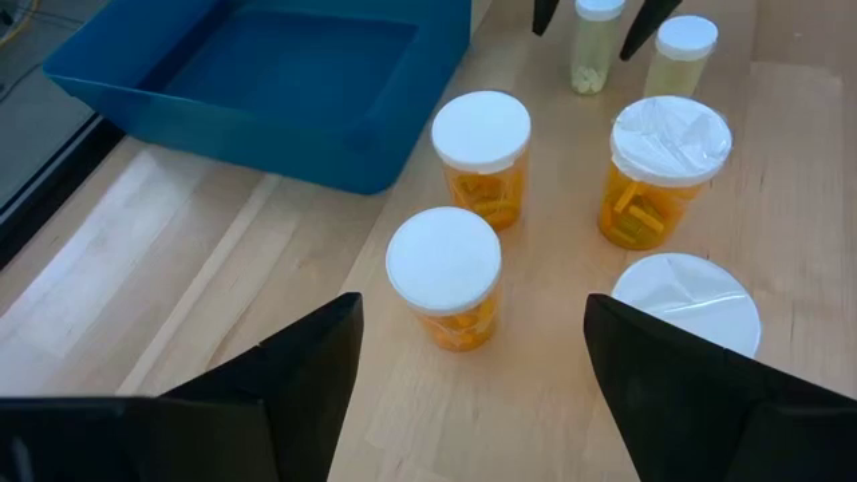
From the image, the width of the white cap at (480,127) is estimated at 4.4 centimeters.
